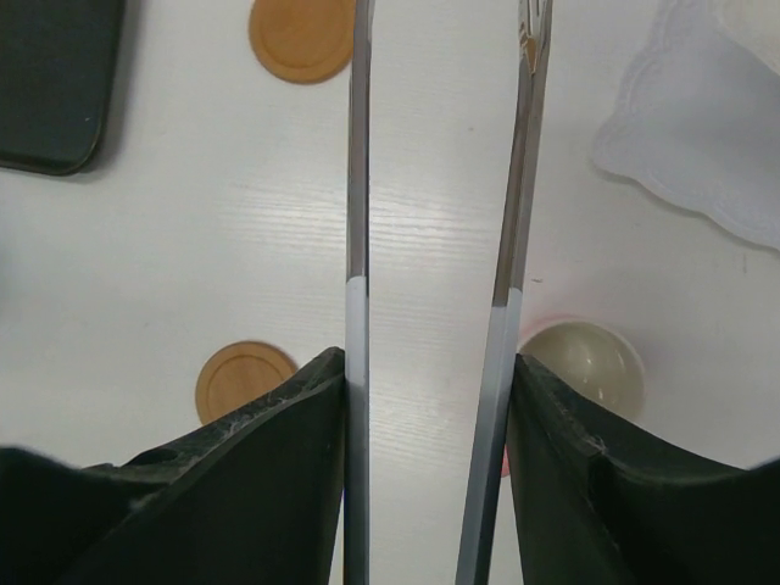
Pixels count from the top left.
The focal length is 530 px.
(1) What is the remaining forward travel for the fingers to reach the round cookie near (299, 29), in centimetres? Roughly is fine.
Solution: 34 centimetres or so.
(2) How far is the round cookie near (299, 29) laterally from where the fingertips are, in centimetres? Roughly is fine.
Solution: From here, 11 centimetres to the left.
